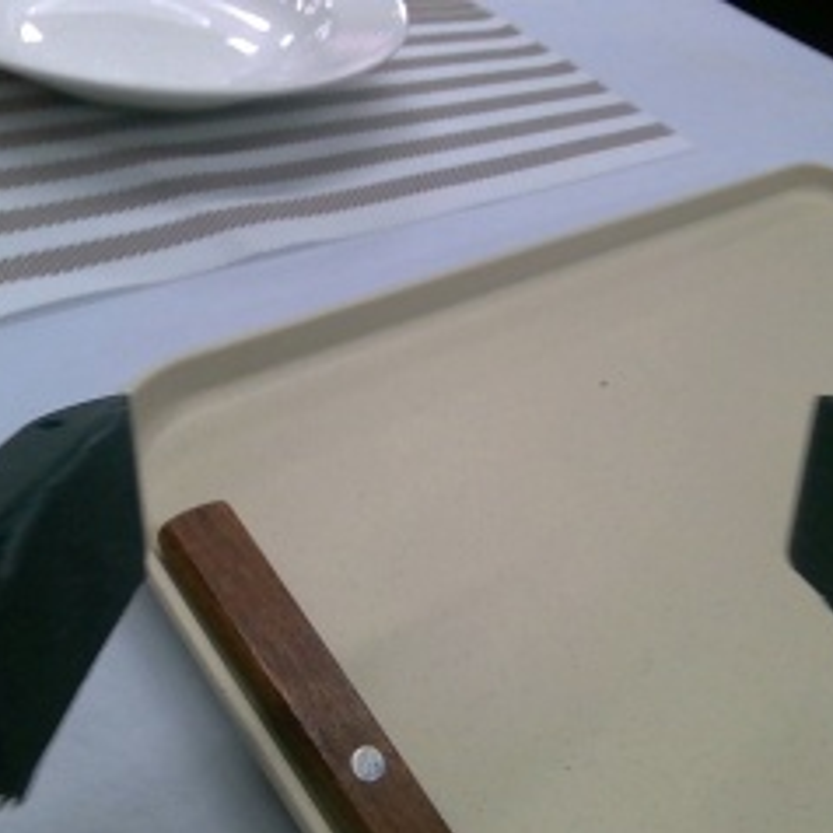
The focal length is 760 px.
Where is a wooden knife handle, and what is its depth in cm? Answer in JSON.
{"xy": [302, 691], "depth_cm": 13.2}
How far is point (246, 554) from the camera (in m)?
0.15
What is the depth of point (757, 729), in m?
0.16
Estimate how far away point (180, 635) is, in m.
0.15
